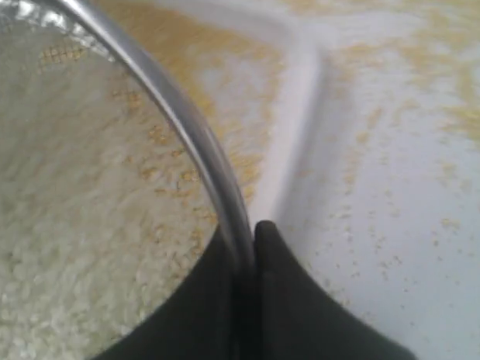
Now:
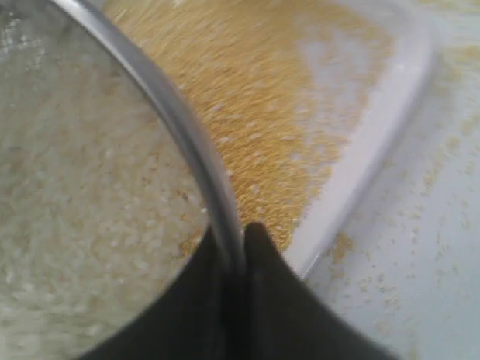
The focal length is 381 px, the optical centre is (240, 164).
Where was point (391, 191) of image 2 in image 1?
[317, 196]
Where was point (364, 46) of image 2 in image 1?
[257, 65]
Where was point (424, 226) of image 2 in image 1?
[355, 223]
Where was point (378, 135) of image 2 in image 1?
[291, 145]
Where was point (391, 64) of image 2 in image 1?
[287, 76]
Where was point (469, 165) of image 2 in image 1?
[382, 155]
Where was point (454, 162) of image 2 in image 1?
[368, 156]
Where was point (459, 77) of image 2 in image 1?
[353, 75]
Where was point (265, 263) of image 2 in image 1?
on the gripper
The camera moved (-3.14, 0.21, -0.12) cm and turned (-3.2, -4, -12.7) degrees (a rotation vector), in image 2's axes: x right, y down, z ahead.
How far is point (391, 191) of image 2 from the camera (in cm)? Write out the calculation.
Match in image 1: (317, 196)
Lens distortion: small
With the camera's turn undone = (317, 196) rotated by (3.2, 4, 12.7) degrees = (338, 194)
Shift in x = 338 - 391 = -53 px
Pixels from centre = 338 - 240 = 98 px
Depth = (focal length · move right - pixels from centre · move ahead) / shift = (381 · (-3.14) - 98 · (-0.12)) / (-53) = (-1196.34 - (-11.76)) / (-53) = -1184.58 / (-53) = 22.4 cm
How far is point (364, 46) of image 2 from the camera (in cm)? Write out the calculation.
Match in image 1: (257, 65)
Lens distortion: small
With the camera's turn undone = (257, 65) rotated by (3.2, 4, 12.7) degrees = (308, 51)
Shift in x = 308 - 364 = -56 px
Pixels from centre = 308 - 240 = 68 px
Depth = (focal length · move right - pixels from centre · move ahead) / shift = (381 · (-3.14) - 68 · (-0.12)) / (-56) = (-1196.34 - (-8.16)) / (-56) = -1188.18 / (-56) = 21.2 cm
